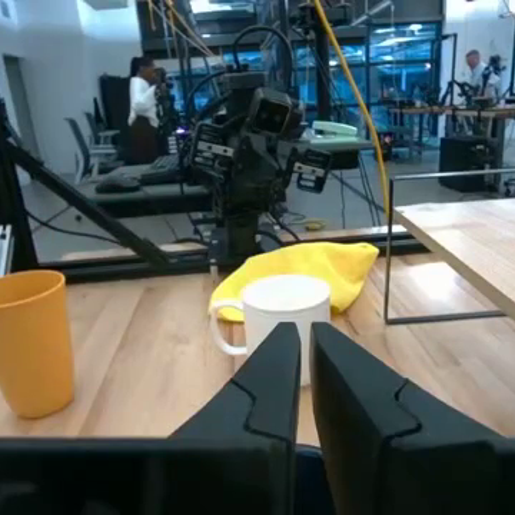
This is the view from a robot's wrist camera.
> Of the handle at (232,349) and the white mug at (283,298), which is farther away from the fingertips on the gripper?
Options: the handle | the white mug
the handle
> Moving left or right — which one takes the gripper away from the yellow-orange cup at (13,305)?
Options: right | left
right
